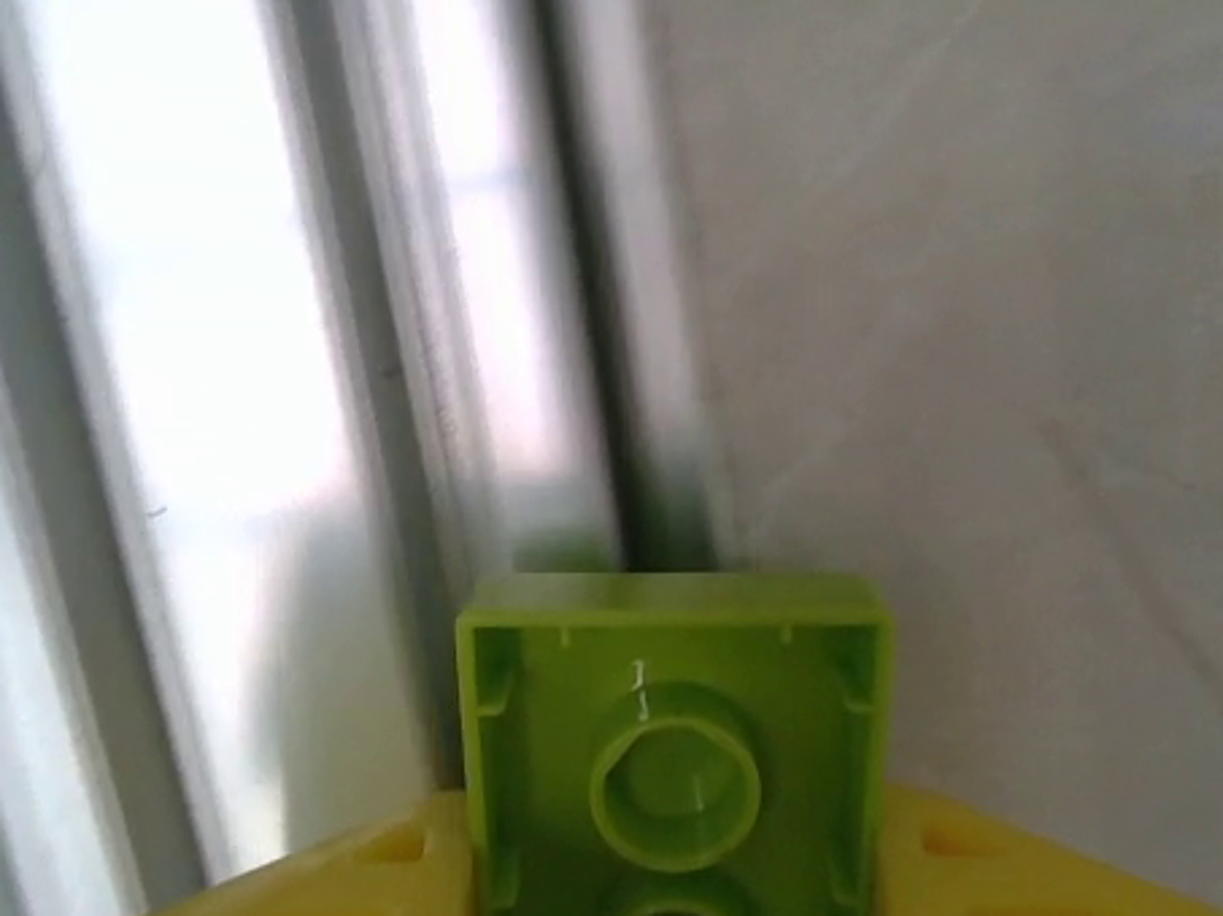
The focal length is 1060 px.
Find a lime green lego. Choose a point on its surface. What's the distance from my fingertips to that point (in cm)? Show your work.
Where the fingertips would meet: pixel (673, 852), depth ≈ 9.3 cm
Lime green lego: pixel (678, 730), depth ≈ 7.9 cm
Ahead = object depth - fingertip depth = 7.9 - 9.3 = -1.4 cm
Right of the fingertips ≈ 0.0 cm
Down from the fingertips ≈ -1.4 cm
Distance = sqrt(ahead^2 + right^2 + down^2) = sqrt((-1.4)^2 + 0.0^2 + (-1.4)^2) = 2.0 cm
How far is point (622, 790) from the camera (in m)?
0.080
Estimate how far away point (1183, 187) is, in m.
0.087
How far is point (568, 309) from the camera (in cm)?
8.7
